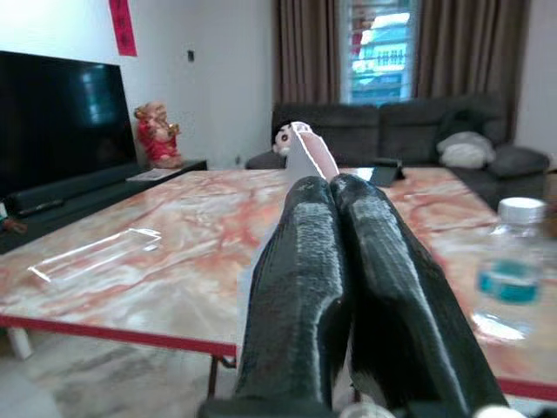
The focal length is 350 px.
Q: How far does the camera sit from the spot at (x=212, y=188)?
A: The spot at (x=212, y=188) sits 984 mm from the camera.
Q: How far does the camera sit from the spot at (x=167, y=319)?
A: The spot at (x=167, y=319) sits 402 mm from the camera.
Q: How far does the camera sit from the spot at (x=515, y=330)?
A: The spot at (x=515, y=330) sits 322 mm from the camera.
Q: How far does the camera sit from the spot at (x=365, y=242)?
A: The spot at (x=365, y=242) sits 64 mm from the camera.
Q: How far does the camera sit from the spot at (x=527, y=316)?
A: The spot at (x=527, y=316) sits 311 mm from the camera.
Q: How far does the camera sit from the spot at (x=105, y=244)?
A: The spot at (x=105, y=244) sits 627 mm from the camera.
